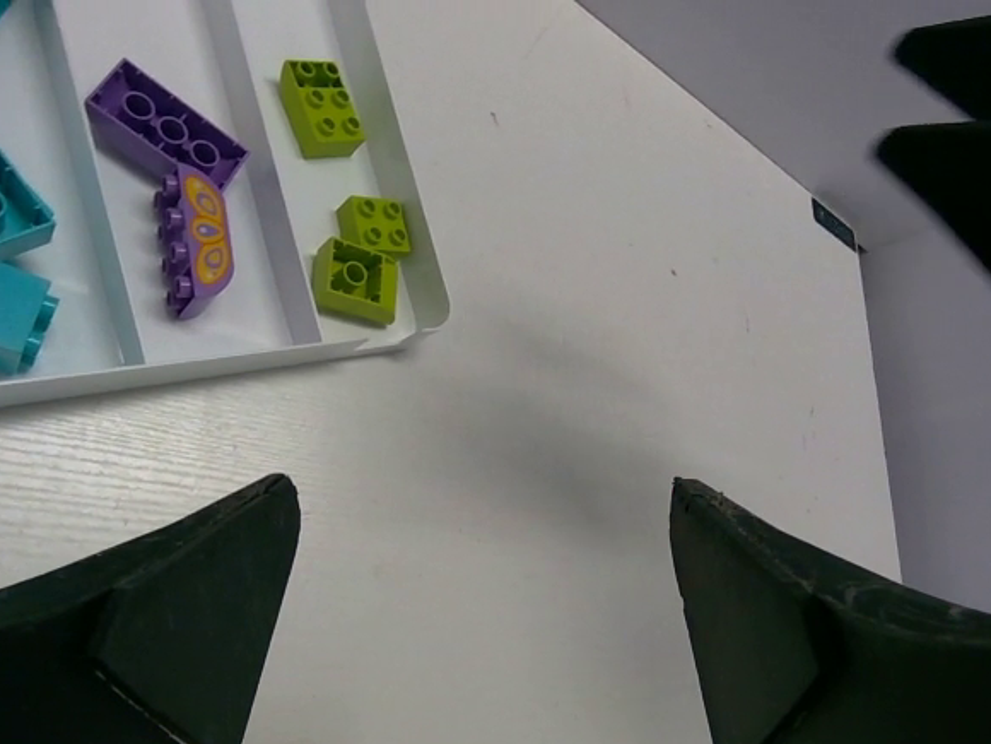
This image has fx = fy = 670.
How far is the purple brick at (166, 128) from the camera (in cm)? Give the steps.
True size ≈ 3.8 cm
Edges: (139, 166), (186, 102)
Apparent size = √((186 - 139)² + (166 - 102)²) = 79 px
Depth = focal length × true size / apparent size = 670 × 3.8 / 79 = 32.2 cm
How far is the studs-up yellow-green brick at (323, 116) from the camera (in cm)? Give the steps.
True size ≈ 5.3 cm
Edges: (302, 60), (338, 156)
Apparent size = √((338 - 302)² + (156 - 60)²) = 103 px
Depth = focal length × true size / apparent size = 670 × 5.3 / 103 = 34.5 cm
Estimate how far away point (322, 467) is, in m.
0.346
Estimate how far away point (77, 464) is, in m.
0.279
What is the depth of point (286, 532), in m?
0.144
